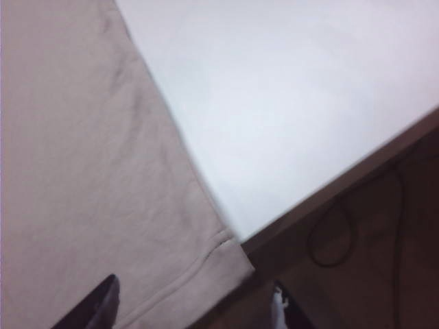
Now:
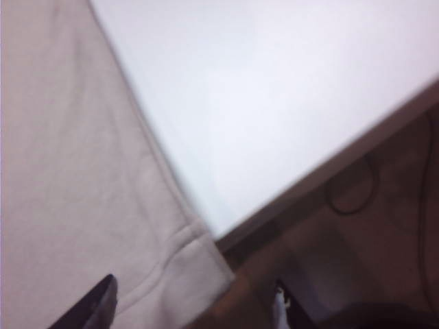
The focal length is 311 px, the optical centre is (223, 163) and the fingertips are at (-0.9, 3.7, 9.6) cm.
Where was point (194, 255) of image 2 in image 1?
[228, 250]
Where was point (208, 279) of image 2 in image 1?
[237, 267]
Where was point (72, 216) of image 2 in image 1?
[118, 228]
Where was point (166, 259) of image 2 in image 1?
[207, 253]
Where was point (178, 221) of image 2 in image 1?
[217, 226]
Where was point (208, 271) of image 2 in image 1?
[237, 261]
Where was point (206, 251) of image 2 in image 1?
[236, 248]
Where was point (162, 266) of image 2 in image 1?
[202, 259]
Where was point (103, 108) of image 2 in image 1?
[157, 147]
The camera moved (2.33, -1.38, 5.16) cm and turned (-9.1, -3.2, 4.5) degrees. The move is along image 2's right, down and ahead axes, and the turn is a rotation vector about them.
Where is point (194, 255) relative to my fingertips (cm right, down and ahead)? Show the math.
Same point in image 1: (228, 250)
Lens distortion: small
With the camera's turn undone = (228, 250) rotated by (9.1, 3.2, -4.5) degrees = (250, 197)
Shift in y = 197 − 255 = -58 px
Pixels from centre = 197 − 163 = 34 px
Depth = (focal length × move down − pixels from centre × move ahead) ÷ shift = (311 × (-1.38) − 34 × 5.16) ÷ (-58) = (-429.18 − 175.44) ÷ (-58) = -604.62 ÷ (-58) = 10.4 cm
Right of the camera = (x − centre x) × depth ÷ focal length = (194 − 223) × 10.4 ÷ 311 = -1.0 cm
Down from the camera = (y − centre y) × depth ÷ focal length = (255 − 163) × 10.4 ÷ 311 = 3.1 cm
Offset = (right, down, depth) − fingertips = (-1.0, 3.1, 10.4) − (-0.9, 3.7, 9.6) = (-0.1, -0.6, 0.8) cm
Between the fingers? maybe
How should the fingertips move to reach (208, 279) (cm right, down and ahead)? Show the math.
Same point in image 1: (237, 267)
Lens distortion: small
With the camera's turn undone = (237, 267) rotated by (9.1, 3.2, -4.5) degrees = (260, 213)
Shift in y = 213 − 279 = -66 px
Pixels from centre = 213 − 163 = 50 px
Depth = (focal length × move down − pixels from centre × move ahead) ÷ shift = (311 × (-1.38) − 50 × 5.16) ÷ (-66) = (-429.18 − 258) ÷ (-66) = -687.18 ÷ (-66) = 10.4 cm
Right of the camera = (x − centre x) × depth ÷ focal length = (208 − 223) × 10.4 ÷ 311 = -0.5 cm
Down from the camera = (y − centre y) × depth ÷ focal length = (279 − 163) × 10.4 ÷ 311 = 3.9 cm
Offset = (right, down, depth) − fingertips = (-0.5, 3.9, 10.4) − (-0.9, 3.7, 9.6) = (0.4, 0.2, 0.8) cm
Between the fingers? maybe
